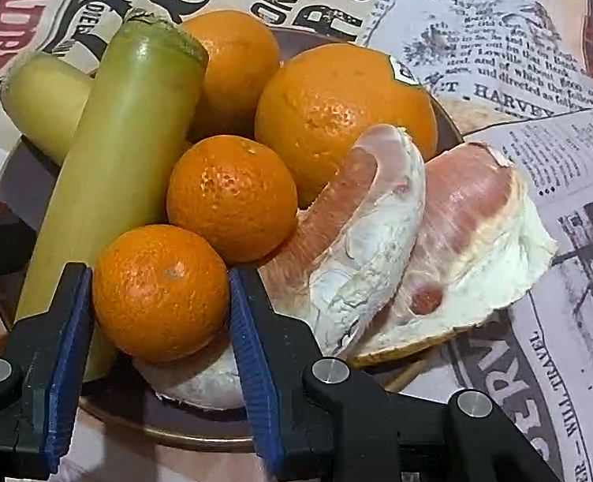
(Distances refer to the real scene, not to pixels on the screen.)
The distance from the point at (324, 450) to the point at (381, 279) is 2.0 in.
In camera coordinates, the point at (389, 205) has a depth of 4.8 in.
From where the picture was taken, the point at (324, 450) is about 3.0 in away.
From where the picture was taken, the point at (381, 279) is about 4.6 in away.
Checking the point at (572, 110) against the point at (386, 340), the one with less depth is the point at (386, 340).
